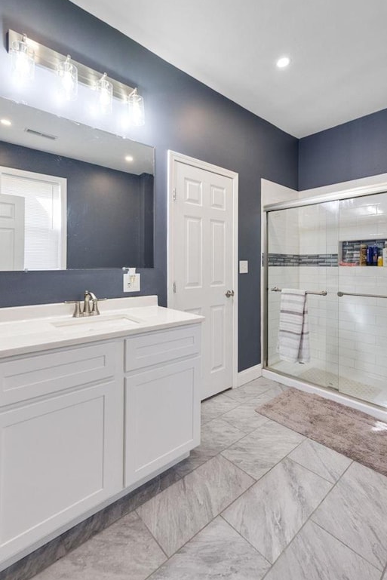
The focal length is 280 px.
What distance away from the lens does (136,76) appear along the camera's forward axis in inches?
73.6

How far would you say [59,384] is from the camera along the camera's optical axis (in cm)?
117

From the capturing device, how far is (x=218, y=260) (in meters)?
2.47

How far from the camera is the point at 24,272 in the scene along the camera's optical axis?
1.55 meters

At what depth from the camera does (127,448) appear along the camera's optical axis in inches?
54.5

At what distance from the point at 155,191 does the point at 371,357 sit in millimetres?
2563

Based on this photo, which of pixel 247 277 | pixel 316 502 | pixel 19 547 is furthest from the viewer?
pixel 247 277

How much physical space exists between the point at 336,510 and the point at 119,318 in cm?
146

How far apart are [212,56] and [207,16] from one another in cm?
33

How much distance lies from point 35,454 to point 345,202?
114 inches

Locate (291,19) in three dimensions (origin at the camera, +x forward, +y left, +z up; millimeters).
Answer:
(1621, -615, 1701)

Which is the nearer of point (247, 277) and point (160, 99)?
point (160, 99)

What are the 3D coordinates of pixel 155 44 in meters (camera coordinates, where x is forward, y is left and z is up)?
(1.86, 0.26, 1.72)

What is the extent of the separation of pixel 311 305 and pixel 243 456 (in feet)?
5.76

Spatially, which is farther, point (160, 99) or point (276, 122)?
point (276, 122)

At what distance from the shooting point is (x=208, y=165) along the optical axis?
2311 mm

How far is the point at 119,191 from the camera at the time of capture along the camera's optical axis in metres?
1.86

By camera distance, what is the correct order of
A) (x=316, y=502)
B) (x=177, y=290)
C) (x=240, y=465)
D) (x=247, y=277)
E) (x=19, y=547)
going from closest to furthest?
(x=19, y=547) < (x=316, y=502) < (x=240, y=465) < (x=177, y=290) < (x=247, y=277)

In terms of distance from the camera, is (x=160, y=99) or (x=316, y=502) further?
(x=160, y=99)

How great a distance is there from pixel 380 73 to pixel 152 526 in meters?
3.30

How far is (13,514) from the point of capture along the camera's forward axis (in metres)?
1.12

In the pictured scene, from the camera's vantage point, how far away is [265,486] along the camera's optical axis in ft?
5.11

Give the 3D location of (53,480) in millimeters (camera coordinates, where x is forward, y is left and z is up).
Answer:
(1187, 542, -731)
